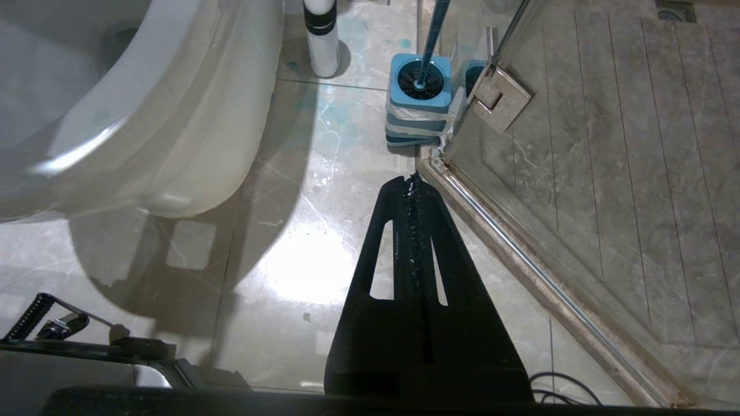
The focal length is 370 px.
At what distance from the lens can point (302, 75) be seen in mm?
808

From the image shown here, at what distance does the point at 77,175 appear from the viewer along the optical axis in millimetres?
305

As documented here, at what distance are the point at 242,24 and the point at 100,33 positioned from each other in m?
0.237

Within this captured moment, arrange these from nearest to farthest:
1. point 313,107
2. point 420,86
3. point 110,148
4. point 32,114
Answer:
point 110,148, point 32,114, point 420,86, point 313,107

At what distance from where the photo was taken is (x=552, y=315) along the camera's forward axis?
0.679 meters

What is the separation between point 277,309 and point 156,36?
18.33 inches

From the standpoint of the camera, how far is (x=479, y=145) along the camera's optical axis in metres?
0.573

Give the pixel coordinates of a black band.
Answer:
(322, 29)

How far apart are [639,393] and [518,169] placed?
17.52 inches

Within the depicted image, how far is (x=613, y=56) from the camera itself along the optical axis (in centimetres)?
34.2

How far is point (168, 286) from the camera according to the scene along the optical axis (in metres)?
0.654

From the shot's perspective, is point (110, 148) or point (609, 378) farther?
point (609, 378)

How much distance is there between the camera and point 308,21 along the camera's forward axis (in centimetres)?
65.4

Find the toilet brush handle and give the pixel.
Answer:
(433,35)

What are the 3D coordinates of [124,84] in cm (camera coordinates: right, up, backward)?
(-21.1, 10.7, -31.6)

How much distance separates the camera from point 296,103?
2.578 ft

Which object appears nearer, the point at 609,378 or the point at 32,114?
the point at 32,114

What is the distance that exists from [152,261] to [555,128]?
682mm

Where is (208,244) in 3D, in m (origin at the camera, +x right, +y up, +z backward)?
(-0.297, -0.066, -0.682)
